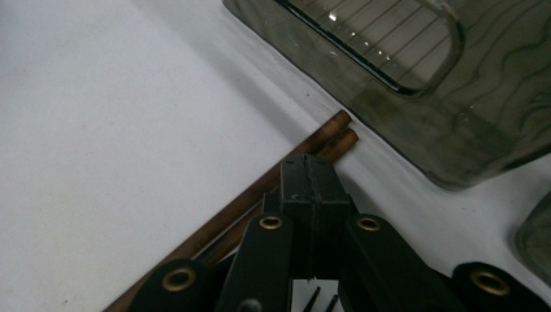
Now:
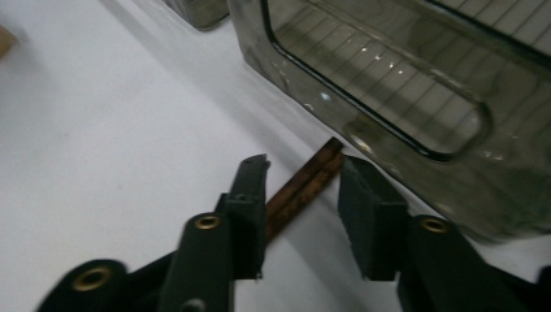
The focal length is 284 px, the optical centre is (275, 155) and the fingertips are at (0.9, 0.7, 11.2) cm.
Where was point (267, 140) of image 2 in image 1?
[242, 85]
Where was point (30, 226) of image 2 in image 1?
out of view
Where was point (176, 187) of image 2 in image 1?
[144, 129]
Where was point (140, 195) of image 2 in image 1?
[106, 135]
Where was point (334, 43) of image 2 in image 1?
out of view
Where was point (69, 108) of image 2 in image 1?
[29, 43]
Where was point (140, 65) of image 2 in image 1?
[111, 3]
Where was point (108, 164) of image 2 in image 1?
[71, 103]
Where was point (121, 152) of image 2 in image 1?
[86, 91]
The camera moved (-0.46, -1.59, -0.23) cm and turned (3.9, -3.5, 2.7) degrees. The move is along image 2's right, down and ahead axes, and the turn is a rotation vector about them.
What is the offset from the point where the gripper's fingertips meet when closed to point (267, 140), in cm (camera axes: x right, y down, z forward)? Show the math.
In image 1: (242, 85)
Lens distortion: small
With the camera's turn undone = (242, 85) rotated by (-3.9, 3.5, -2.7) degrees = (257, 107)
Shift in y = 107 − 140 = -33 px
Pixels from centre = 107 − 155 = -48 px
Depth = (focal length × move down − pixels from centre × move ahead) ÷ shift = (284 × (-1.59) − (-48) × (-0.23)) ÷ (-33) = (-451.56 − 11.04) ÷ (-33) = -462.6 ÷ (-33) = 14.0 cm
Right of the camera = (x − centre x) × depth ÷ focal length = (267 − 275) × 14.0 ÷ 284 = -0.4 cm
Down from the camera = (y − centre y) × depth ÷ focal length = (140 − 155) × 14.0 ÷ 284 = -0.7 cm
Offset = (right, down, depth) − fingertips = (-0.4, -0.7, 14.0) − (0.9, 0.7, 11.2) = (-1.3, -1.4, 2.8) cm
Would closing now pinch that exact spot? no
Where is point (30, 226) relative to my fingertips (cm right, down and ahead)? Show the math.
In image 1: out of view, so can't triangulate
Depth by eye ≈ 13.5 cm
Right of the camera ≈ -11.8 cm
Down from the camera ≈ 3.4 cm
Offset = (right, down, depth) − fingertips = (-11.8, 3.4, 13.5) − (0.9, 0.7, 11.2) = (-12.7, 2.7, 2.3) cm
Would closing now pinch that exact spot? no
